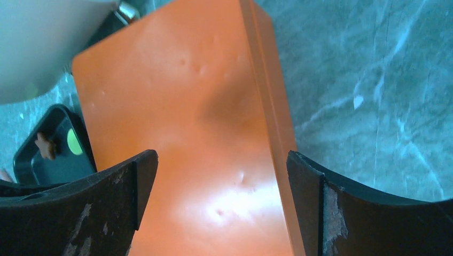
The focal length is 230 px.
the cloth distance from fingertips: no cloth in view
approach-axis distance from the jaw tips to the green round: 13.9 cm
